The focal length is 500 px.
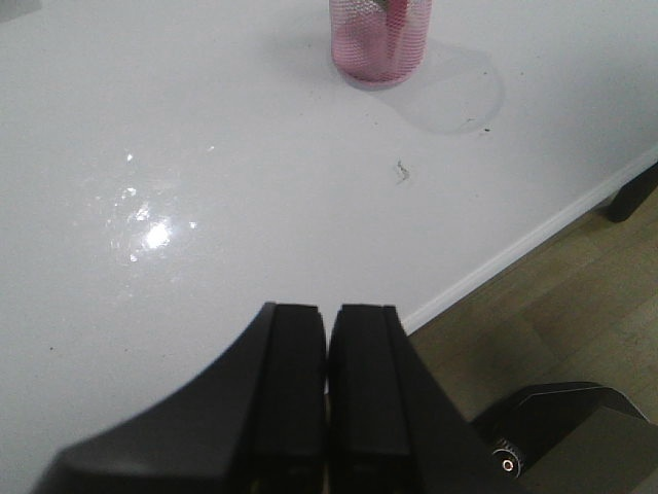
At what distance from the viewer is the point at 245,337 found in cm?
9.6

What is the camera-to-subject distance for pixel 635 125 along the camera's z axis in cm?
39.3

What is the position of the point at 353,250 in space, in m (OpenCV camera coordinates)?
(0.017, 0.019, 0.363)

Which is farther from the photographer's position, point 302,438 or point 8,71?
point 8,71

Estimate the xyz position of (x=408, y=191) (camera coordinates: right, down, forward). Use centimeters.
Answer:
(5.9, -2.4, 38.0)

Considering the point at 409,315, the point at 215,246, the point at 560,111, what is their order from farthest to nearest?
the point at 560,111 > the point at 215,246 > the point at 409,315

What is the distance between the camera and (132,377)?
0.335m

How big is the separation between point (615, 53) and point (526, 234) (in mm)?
187

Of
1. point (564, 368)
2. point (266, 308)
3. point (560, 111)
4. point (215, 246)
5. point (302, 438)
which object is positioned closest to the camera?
point (302, 438)

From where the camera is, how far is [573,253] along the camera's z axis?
3.954 feet

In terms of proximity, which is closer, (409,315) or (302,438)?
(302,438)

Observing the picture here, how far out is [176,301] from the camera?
35.5 centimetres

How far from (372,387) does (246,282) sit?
0.282 metres

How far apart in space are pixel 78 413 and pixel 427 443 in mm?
324

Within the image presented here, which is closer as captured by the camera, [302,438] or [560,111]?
[302,438]

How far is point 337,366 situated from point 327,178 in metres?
0.301

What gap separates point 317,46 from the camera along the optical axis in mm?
441

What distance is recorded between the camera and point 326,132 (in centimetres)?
40.5

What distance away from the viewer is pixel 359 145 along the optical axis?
39.9 cm

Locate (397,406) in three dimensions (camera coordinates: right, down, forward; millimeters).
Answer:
(11, 28, 79)

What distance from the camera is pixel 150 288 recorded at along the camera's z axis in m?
0.360

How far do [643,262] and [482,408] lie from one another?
0.516 m

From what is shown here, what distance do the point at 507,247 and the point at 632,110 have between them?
0.520 feet
